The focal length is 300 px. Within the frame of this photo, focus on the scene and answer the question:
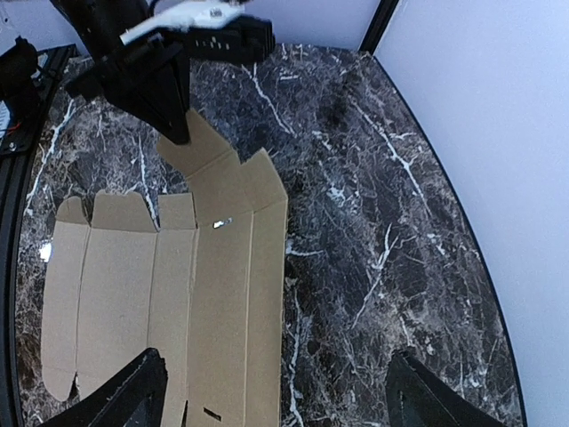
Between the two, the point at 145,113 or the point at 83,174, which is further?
the point at 83,174

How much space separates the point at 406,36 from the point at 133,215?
0.667m

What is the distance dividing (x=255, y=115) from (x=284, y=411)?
0.431 m

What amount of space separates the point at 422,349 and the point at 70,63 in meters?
0.803

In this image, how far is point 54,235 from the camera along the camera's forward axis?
1.064ft

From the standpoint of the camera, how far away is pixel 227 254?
0.269m

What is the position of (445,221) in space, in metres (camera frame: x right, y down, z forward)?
(0.288, 0.011, 0.463)

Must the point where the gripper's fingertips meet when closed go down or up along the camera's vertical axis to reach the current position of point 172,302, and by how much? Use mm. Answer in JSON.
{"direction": "down", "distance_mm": 46}

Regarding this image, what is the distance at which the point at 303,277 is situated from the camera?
14.65 inches

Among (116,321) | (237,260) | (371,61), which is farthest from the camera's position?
(371,61)

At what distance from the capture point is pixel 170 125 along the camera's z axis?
0.782 feet

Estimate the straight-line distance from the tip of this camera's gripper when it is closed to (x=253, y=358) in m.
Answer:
0.120

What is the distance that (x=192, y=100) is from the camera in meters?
0.475

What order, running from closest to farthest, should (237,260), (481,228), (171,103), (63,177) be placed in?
(171,103), (237,260), (63,177), (481,228)

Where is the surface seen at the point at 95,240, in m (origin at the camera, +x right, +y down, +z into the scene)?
(-0.225, 0.033, 0.332)

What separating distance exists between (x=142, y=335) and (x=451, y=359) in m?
0.407

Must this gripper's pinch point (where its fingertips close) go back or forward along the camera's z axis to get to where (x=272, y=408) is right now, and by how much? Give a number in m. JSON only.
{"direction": "forward", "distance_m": 0.076}

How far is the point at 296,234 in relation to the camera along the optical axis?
0.398m

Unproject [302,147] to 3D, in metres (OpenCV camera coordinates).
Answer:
(0.042, -0.105, 0.470)

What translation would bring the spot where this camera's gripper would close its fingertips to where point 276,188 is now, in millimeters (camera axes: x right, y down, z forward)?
(-1, -70, 117)

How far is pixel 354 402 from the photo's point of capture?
30.8 cm

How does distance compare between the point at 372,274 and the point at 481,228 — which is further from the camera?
the point at 481,228

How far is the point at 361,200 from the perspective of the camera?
1.456 ft

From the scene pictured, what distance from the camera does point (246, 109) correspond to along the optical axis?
48.6 cm

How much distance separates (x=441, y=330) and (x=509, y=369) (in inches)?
7.03

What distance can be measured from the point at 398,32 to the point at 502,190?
442 mm

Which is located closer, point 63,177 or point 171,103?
point 171,103
